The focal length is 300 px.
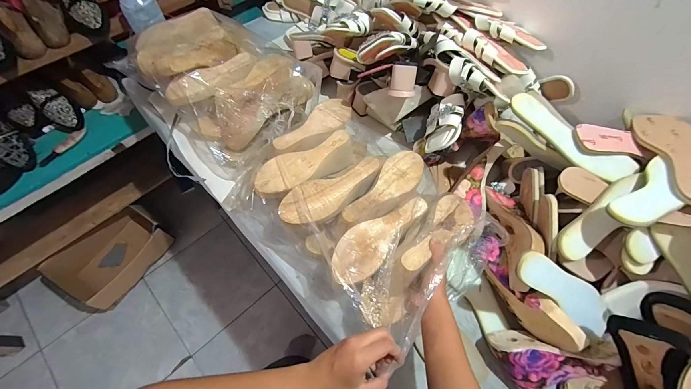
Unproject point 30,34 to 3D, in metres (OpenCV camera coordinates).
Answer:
(-0.765, -0.390, 0.734)

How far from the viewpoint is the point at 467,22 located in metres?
0.655

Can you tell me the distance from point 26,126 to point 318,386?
42.91 inches

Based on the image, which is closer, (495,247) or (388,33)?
(495,247)

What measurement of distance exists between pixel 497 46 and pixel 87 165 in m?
1.115

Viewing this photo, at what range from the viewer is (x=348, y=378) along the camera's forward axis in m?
0.351

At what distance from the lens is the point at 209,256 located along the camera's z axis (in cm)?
136.5

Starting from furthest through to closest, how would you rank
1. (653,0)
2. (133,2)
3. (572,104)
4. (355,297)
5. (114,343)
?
1. (114,343)
2. (133,2)
3. (572,104)
4. (653,0)
5. (355,297)

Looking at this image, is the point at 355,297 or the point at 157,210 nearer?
the point at 355,297

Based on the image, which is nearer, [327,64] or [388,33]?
[388,33]

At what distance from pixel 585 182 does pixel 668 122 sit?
0.210 metres

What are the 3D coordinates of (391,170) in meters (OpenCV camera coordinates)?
(0.087, -0.045, 0.566)

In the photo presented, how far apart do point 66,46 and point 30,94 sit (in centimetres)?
18.0

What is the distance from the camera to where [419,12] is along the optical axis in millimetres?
703

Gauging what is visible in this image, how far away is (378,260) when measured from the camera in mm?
490

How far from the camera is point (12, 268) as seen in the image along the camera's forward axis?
110.0 cm

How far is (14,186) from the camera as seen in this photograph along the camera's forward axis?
81.2 cm

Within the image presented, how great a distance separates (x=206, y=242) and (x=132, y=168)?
0.444m

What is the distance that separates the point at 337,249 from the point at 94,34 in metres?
0.899

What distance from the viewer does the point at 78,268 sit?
4.302 ft

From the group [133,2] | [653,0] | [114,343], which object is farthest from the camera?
[114,343]

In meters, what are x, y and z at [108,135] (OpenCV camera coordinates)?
(-0.707, -0.177, 0.898)

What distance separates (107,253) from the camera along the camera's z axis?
1380mm
